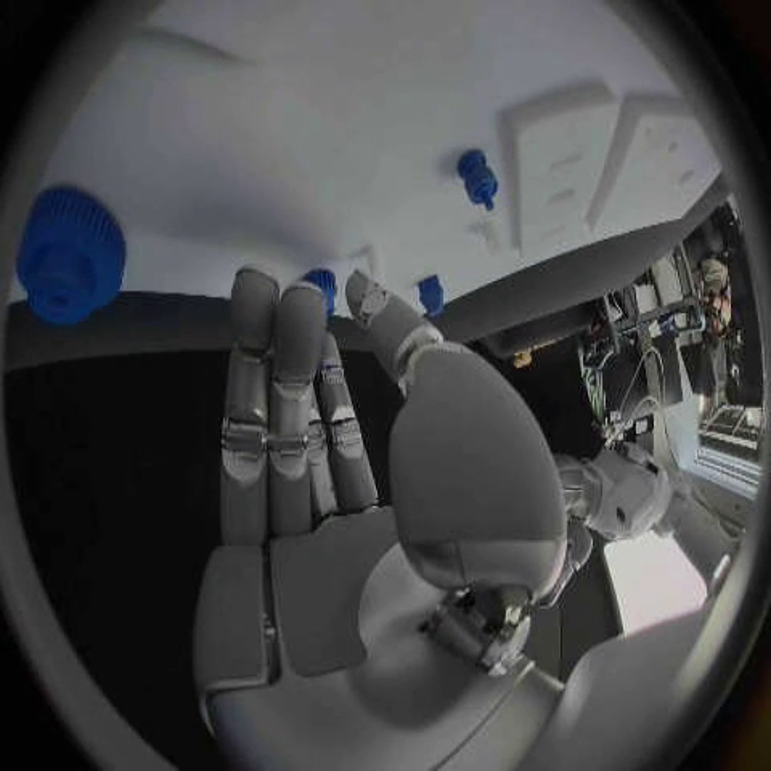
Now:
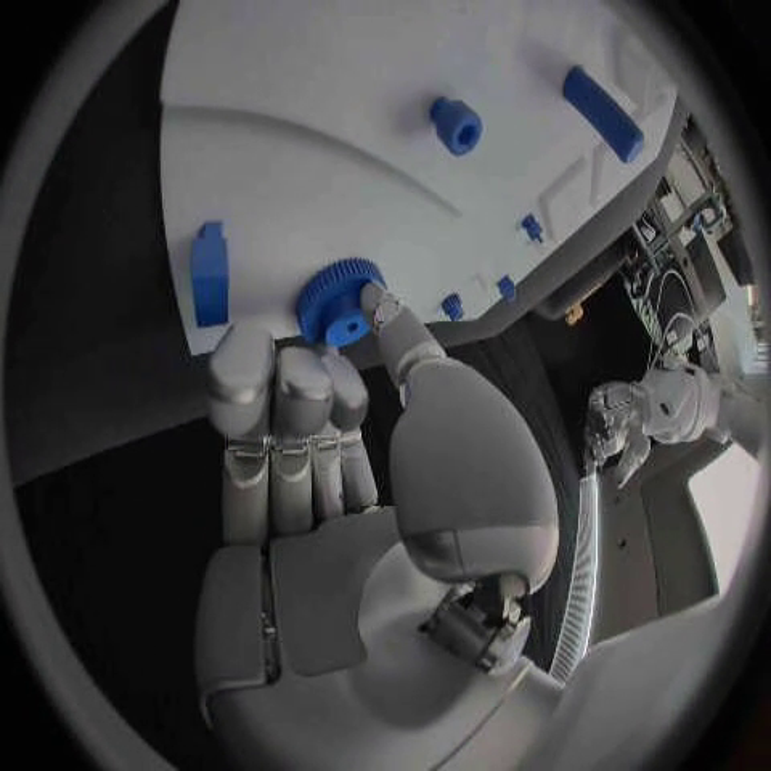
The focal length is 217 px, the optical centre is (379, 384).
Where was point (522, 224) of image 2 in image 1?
[459, 165]
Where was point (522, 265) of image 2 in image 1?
[464, 271]
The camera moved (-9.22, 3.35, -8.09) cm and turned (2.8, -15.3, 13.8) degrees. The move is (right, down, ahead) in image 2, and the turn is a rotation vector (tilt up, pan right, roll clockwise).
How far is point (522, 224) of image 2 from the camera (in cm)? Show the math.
Same point in image 1: (459, 165)
Lens distortion: too large to triangulate
Depth by eye ~ 14.6 cm
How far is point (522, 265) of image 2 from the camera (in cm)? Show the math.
Same point in image 1: (464, 271)
Lens distortion: too large to triangulate
Depth by eye ~ 23.2 cm
